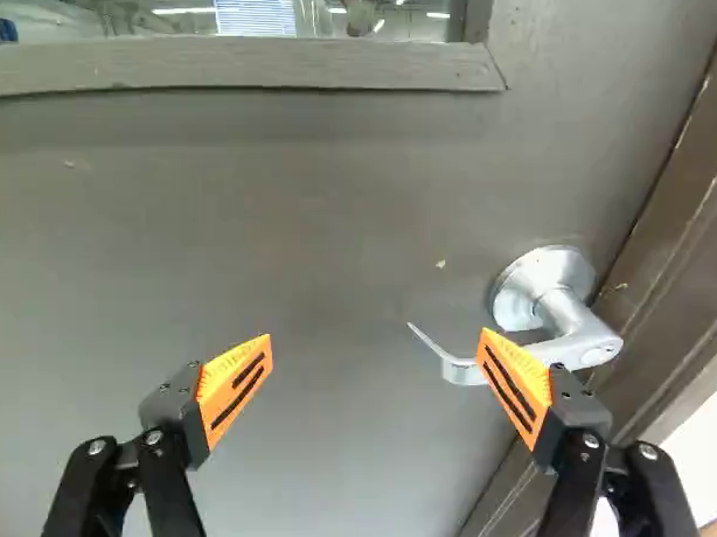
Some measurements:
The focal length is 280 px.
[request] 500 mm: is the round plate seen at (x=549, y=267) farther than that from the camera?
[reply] no
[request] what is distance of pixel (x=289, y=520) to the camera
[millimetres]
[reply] 421 mm
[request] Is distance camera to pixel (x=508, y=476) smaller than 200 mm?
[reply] no
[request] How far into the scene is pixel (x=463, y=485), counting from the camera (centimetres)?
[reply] 42.4 cm
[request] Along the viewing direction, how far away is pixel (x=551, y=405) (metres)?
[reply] 0.108 m
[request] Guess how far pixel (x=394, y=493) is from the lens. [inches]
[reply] 16.2 in
